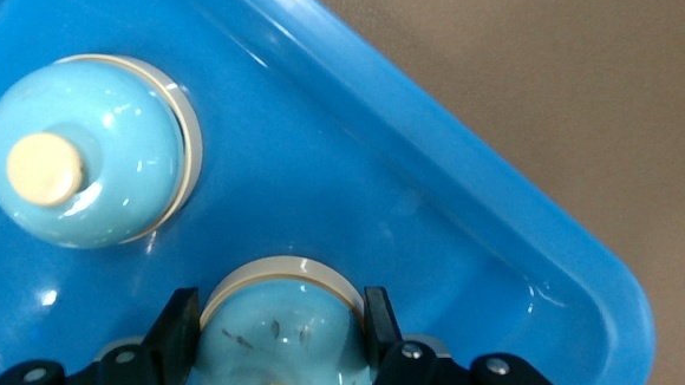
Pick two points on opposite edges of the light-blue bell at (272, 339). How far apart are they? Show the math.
Physical size ≈ 5.0 cm
Edges: (200, 339), (363, 339)
Size in pixels = 363 - 200 = 163 px
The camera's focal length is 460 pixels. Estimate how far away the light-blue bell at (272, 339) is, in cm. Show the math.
Distance = focal length × physical size / size in pixels = 460 × 5.0 / 163 = 14.1 cm
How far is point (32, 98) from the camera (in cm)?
12.7
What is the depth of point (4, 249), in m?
0.169
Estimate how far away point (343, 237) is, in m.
0.164
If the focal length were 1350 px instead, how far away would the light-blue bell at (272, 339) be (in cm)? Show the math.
Distance = focal length × physical size / size in pixels = 1350 × 5.0 / 163 = 41.4 cm
